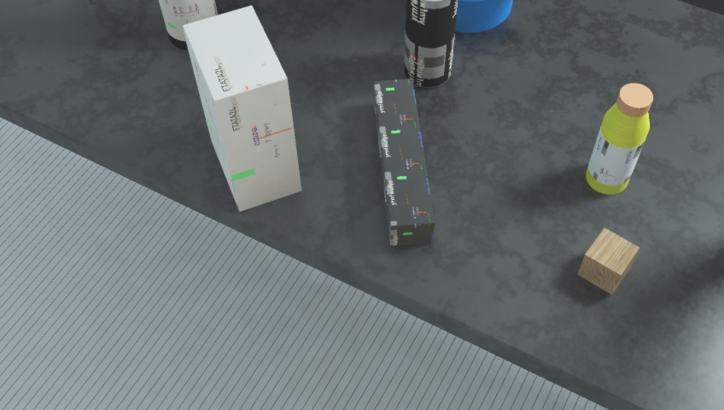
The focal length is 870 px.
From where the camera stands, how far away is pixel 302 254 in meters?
0.866

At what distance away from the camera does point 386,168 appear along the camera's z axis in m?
0.865

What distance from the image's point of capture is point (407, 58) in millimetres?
950

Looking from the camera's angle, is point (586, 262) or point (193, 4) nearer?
point (586, 262)

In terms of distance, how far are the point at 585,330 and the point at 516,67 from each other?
33.1cm

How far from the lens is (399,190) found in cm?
85.0

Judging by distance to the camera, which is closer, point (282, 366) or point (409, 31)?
point (409, 31)

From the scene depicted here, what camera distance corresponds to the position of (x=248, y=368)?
1.539m

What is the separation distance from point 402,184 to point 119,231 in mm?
1001

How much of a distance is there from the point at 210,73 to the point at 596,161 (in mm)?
384

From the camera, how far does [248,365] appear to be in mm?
1543

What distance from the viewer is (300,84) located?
0.979 m

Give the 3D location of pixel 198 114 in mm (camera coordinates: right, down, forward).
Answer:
(-179, -100, 957)

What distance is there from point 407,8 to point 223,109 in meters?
0.248

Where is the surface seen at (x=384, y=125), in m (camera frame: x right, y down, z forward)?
(0.023, -0.081, 0.896)

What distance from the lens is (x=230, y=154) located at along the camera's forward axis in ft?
2.646

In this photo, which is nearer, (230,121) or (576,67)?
(230,121)

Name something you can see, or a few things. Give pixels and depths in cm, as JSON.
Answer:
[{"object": "box", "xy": [245, 106], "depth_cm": 76.4}, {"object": "bottle", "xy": [620, 140], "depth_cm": 81.8}, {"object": "block", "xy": [608, 260], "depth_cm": 80.0}]
